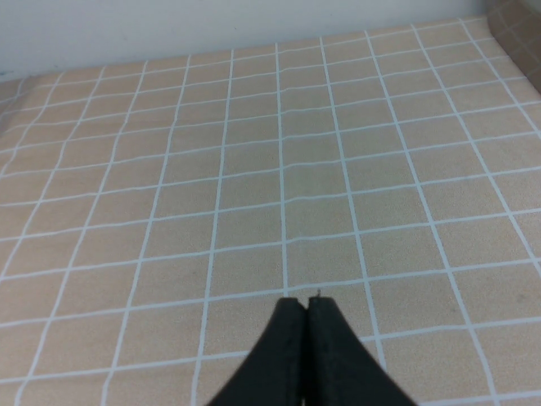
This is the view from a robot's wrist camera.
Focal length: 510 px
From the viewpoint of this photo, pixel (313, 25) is 54.8 cm away.
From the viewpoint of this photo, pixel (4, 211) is 40.2 cm away.
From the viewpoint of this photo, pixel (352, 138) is 39.8 cm away.
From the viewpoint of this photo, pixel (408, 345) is 25.7 cm away.
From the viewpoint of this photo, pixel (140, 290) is 31.8 cm away.
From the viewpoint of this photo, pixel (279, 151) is 40.3 cm away.
